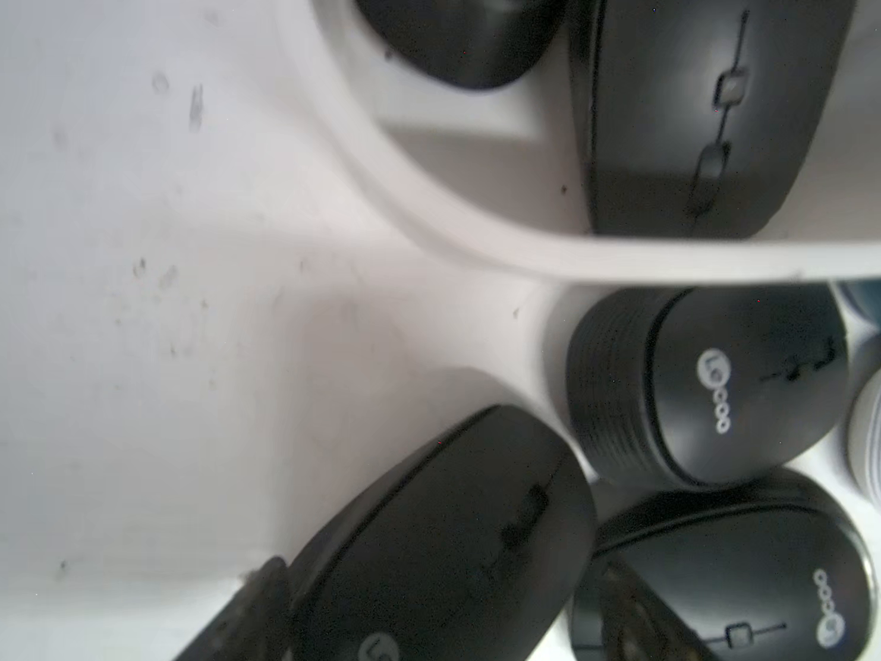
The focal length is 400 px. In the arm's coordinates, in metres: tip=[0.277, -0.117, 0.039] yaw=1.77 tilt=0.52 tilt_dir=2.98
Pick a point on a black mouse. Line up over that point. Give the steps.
Black mouse: pixel (431, 587)
Spot straight below the gripper: (443, 575)
Offset right in the picture ≈ -0.004 m
Offset up in the picture ≈ -0.002 m
Picture right, in the arm's axes = (cos(yaw), sin(yaw)) = (cos(1.77), sin(1.77)) = (-0.198, 0.980)
Picture up, in the arm's axes = (-sin(yaw), cos(yaw)) = (-0.980, -0.198)
Move = offset right × picture right + offset up × picture up = -0.004 × (-0.198, 0.980) + (-0.002) × (-0.980, -0.198) = (0.003, -0.004) m
Goal = tip + move = (0.277, -0.117) + (0.003, -0.004) = (0.280, -0.121) m
Length of the move = √(0.003² + (-0.004)²) = 0.005 m
Lined up to begin with (within 0.02 m)? 0.005 < 0.02, so yes
